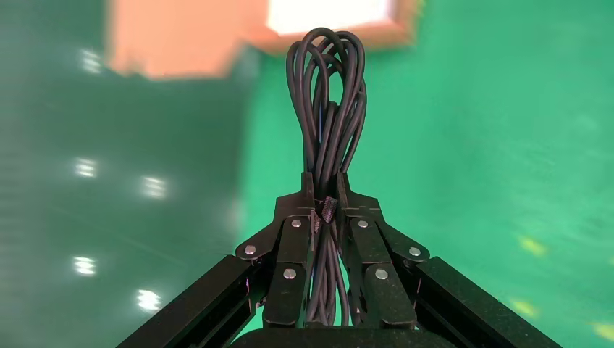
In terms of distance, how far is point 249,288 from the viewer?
0.099m

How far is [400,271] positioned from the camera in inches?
4.12

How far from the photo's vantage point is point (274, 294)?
8.4 cm

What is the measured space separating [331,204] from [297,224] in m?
0.037

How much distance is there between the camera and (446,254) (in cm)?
27.2

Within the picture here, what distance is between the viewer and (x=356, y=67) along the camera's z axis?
0.148 meters

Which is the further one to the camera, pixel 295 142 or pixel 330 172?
pixel 295 142

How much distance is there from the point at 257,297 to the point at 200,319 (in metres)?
0.026

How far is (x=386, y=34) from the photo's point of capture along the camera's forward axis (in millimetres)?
272

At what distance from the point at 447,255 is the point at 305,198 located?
19.4 centimetres

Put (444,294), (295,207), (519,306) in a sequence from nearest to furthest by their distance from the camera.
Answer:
(444,294)
(295,207)
(519,306)

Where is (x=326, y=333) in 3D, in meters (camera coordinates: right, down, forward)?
(0.005, 0.035, 0.069)

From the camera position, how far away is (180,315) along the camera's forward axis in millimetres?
80

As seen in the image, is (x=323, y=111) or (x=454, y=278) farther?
(x=323, y=111)

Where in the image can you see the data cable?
(326, 109)

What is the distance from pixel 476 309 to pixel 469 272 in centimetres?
21.0

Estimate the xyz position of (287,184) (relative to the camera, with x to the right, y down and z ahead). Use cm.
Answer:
(-1.6, 1.1, 31.9)

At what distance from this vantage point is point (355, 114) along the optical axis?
15.2 centimetres
